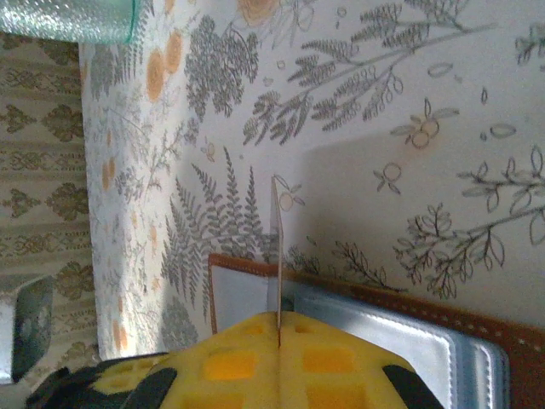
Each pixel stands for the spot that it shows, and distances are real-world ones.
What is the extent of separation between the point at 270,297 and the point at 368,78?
0.319 feet

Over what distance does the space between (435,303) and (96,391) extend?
158 mm

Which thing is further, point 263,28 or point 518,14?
point 263,28

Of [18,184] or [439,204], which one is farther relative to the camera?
[18,184]

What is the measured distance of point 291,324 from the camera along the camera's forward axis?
0.270 feet

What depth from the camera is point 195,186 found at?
214 mm

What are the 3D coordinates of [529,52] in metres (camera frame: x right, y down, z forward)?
(0.057, -0.034, 0.073)

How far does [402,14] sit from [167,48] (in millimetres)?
194

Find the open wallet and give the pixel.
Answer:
[375,342]

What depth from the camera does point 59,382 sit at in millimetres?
172

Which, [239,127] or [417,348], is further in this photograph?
[239,127]

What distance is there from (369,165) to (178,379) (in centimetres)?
8.2

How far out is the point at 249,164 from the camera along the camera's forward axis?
0.16 metres

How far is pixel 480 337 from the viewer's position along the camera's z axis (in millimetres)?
84

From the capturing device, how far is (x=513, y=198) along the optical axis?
77 millimetres

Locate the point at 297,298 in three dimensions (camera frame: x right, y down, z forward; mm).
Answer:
(9, 38, 134)

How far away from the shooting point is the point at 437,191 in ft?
0.30

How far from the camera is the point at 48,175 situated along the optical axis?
0.57m
